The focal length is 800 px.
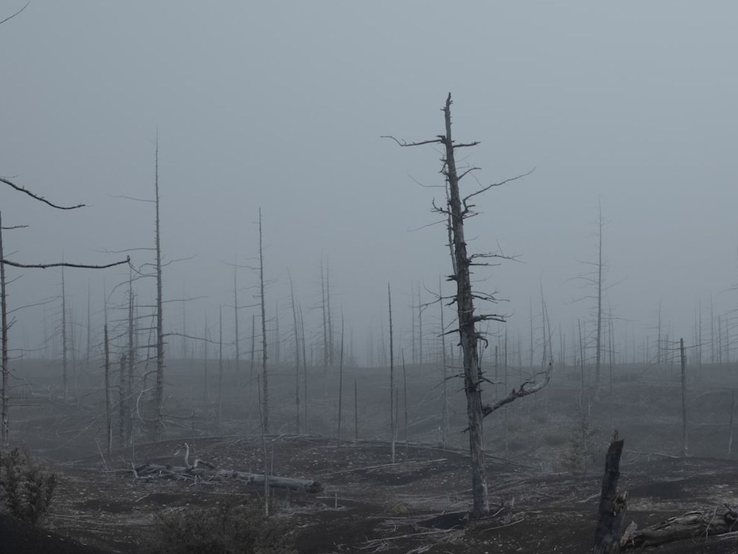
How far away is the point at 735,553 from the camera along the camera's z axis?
1106cm

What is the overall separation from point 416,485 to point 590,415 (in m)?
25.6

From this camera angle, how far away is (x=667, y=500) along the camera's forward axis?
74.3 feet

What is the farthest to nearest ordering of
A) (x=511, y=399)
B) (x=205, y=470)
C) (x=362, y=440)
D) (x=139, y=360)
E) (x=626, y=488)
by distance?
(x=139, y=360)
(x=362, y=440)
(x=205, y=470)
(x=626, y=488)
(x=511, y=399)

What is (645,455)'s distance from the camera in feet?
143

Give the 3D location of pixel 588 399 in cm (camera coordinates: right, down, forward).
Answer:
(1573, 878, 5837)

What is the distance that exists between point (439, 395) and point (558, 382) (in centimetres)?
1277

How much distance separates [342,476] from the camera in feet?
115

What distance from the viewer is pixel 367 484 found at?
3349 cm

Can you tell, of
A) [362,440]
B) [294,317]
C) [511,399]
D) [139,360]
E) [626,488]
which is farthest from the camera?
[294,317]

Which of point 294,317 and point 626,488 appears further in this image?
point 294,317

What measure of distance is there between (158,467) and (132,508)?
878cm

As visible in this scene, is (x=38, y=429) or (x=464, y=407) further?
(x=464, y=407)

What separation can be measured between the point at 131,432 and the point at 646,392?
4003 centimetres

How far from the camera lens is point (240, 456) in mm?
38266

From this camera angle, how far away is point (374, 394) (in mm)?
71921

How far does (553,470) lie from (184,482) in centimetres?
1943

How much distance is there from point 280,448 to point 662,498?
2177cm

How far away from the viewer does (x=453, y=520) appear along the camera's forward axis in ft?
67.5

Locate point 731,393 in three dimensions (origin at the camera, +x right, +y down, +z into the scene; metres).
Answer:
(20.67, 6.65, 46.65)

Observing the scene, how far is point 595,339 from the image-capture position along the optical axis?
51.7 metres

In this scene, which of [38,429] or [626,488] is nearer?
[626,488]

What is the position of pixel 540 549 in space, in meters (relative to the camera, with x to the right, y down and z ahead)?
(3.43, 5.45, 16.28)
